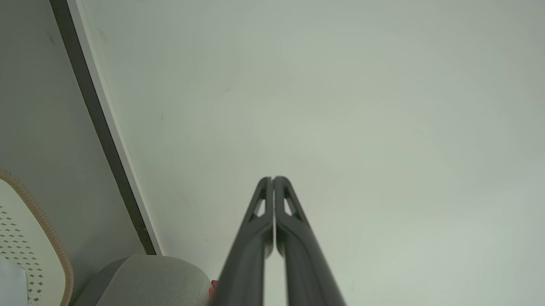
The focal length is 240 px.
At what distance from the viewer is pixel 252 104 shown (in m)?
0.646

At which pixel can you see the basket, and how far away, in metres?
[13,239], 0.372 metres

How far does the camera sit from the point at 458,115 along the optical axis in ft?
2.138

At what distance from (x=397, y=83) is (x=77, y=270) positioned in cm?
94.6

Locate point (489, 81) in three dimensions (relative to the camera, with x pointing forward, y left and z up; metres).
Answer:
(0.607, -0.538, 0.178)

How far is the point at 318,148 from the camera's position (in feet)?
2.320

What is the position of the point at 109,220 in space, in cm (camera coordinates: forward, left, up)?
(73.3, 50.8, -21.0)

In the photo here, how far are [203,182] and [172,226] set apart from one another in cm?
24.8

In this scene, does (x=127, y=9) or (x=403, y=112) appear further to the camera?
(x=403, y=112)

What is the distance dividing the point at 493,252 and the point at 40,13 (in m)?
1.564

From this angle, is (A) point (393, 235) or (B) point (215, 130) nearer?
(B) point (215, 130)

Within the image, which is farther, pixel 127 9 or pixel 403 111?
pixel 403 111

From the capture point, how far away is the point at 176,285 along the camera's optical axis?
1.969ft

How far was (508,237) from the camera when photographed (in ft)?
2.838

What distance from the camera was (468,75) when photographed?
602 millimetres

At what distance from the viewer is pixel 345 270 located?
972 millimetres

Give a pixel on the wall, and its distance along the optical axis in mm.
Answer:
[274,134], 686 mm

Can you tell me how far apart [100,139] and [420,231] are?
108.6 cm

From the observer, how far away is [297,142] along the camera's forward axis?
69.8 cm
